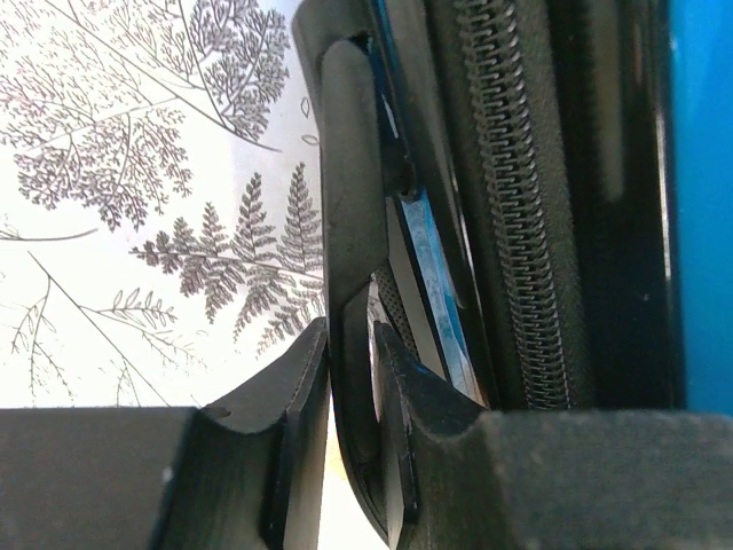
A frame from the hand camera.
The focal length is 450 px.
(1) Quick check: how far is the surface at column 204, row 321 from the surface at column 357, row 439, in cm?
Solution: Approximately 8.6 cm.
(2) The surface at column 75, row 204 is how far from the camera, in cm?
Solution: 15.2 cm or so.
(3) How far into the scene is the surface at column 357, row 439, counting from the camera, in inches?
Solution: About 4.8 in from the camera.
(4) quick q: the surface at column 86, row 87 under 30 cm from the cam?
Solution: yes
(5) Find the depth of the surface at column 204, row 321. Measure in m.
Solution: Approximately 0.178 m.
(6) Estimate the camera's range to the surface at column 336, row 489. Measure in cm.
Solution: The camera is 22.1 cm from the surface at column 336, row 489.
